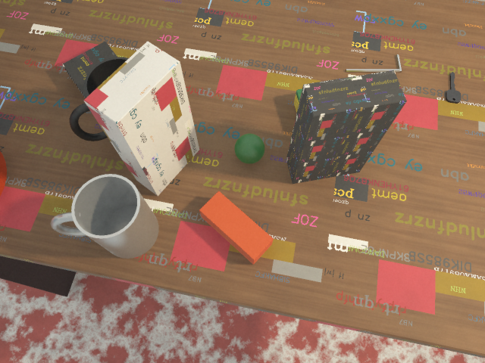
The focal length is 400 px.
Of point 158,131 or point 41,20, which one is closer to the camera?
point 158,131

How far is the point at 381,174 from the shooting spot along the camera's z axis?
52.7 centimetres

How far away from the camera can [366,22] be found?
628 mm

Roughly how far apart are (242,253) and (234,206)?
58 mm

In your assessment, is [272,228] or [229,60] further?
[229,60]

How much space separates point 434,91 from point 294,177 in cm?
26.1

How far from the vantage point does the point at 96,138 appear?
51.3cm

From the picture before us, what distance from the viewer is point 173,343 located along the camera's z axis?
1289mm

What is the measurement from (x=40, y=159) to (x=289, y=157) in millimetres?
336

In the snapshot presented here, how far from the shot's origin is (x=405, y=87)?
0.580 metres

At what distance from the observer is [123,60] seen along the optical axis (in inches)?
18.40

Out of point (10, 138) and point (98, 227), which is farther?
point (10, 138)

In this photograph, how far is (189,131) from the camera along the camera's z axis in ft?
1.571

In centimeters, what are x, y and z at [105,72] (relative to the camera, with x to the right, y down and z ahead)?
(-16.5, -13.1, 47.8)

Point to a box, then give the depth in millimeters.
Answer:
(147, 116), 382 millimeters

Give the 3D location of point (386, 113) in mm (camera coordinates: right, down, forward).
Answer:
(141, -67, 390)

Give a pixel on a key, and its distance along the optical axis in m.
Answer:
(452,91), 0.573 m

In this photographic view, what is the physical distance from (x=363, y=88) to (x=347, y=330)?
1.116 meters

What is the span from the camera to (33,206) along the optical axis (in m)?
0.510
